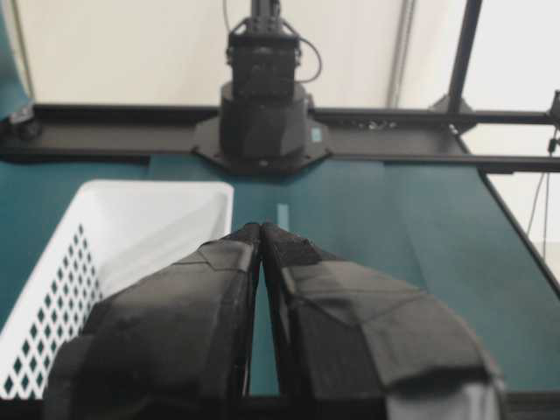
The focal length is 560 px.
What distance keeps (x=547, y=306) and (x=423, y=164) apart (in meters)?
0.294

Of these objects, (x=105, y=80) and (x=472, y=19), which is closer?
(x=472, y=19)

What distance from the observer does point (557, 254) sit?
1.549 metres

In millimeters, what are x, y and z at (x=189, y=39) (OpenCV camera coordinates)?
(-185, -384, 1281)

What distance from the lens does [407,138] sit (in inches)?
33.30

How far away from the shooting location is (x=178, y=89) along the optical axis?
1.357 metres

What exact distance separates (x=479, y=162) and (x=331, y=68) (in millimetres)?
586

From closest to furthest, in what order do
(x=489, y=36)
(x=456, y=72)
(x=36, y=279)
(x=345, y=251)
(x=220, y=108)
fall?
(x=36, y=279) < (x=345, y=251) < (x=220, y=108) < (x=456, y=72) < (x=489, y=36)

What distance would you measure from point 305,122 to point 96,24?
2.396 ft

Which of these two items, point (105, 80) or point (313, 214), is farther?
point (105, 80)

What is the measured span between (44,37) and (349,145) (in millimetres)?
851

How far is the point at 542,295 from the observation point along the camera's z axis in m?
0.551

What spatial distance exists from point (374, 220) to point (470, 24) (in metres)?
0.387

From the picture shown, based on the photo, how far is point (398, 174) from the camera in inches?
29.74

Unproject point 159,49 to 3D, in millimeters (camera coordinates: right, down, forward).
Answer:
(-257, -366, 1296)

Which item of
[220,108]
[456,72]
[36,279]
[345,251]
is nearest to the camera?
[36,279]

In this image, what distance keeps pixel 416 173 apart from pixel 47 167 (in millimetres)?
505

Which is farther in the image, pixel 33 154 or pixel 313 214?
pixel 33 154

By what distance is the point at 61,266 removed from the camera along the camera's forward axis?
1.386 feet

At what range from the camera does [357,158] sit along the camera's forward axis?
78.4cm

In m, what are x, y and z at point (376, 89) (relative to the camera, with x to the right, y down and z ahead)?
(0.248, -0.271, 1.293)

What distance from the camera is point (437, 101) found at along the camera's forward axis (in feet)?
2.943

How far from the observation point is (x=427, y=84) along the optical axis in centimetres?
129.2
